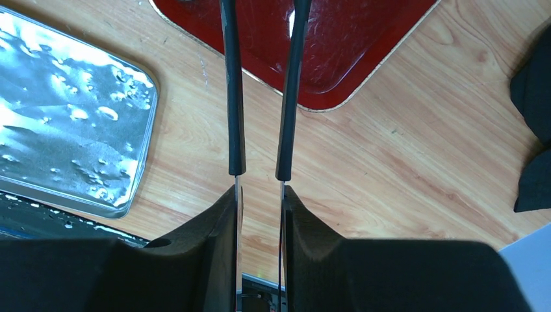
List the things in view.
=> A red tray, a shiny silver tray or container, black fabric-like material, a wood-grain surface and the black gripper are in view.
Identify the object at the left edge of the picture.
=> It is a shiny, silvery rectangular tray or container with rounded corners.
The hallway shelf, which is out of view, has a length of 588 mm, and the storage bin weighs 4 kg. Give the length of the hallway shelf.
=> 588 mm
The red tray at (363, 58) — depth, in centimetres?
=> 21.7 cm
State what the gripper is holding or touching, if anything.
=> The gripper doesn't appear to be holding anything, as its two fingers are apart with nothing between them.
